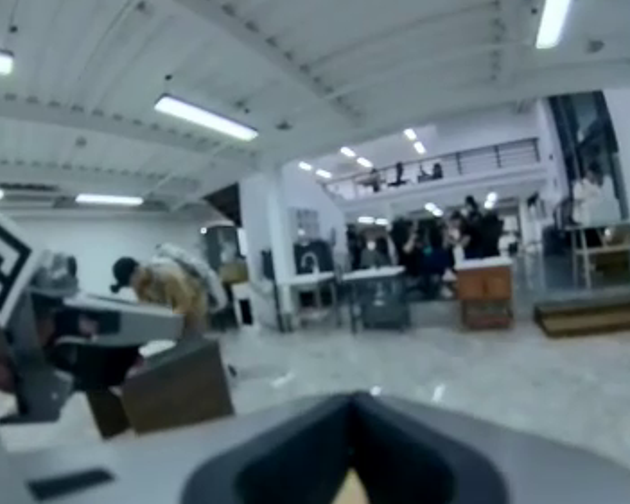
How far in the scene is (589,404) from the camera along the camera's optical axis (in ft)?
3.082

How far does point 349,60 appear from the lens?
7.573 feet

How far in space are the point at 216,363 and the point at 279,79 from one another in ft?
8.684

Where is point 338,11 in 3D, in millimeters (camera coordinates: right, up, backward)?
(122, 1864, -1703)

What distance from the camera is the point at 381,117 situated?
129.07 inches

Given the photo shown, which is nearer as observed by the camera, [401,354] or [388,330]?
[401,354]

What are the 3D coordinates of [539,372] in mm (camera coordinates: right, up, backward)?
(1612, -880, -1456)

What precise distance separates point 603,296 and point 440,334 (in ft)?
6.115

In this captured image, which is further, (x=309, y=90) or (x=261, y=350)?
(x=261, y=350)

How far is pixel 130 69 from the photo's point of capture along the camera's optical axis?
194.9cm

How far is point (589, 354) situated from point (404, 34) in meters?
3.131

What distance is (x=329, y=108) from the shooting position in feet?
9.360

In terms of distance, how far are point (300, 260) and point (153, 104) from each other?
2.831m

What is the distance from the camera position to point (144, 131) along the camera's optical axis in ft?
9.557

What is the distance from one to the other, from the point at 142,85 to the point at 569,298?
4906 mm

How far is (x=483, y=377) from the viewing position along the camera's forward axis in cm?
164.1

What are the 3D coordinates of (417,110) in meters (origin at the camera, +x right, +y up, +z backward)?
(1.240, 1.803, -3.024)

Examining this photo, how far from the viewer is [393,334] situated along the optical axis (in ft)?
10.032

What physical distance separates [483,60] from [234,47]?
2446mm

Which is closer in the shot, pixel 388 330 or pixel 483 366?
pixel 483 366

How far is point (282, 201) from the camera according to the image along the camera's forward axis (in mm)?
4291

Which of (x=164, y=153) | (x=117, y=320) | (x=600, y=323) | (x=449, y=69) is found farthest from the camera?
(x=164, y=153)

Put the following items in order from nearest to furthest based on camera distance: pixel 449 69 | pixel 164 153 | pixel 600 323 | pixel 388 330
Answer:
pixel 600 323 → pixel 449 69 → pixel 388 330 → pixel 164 153
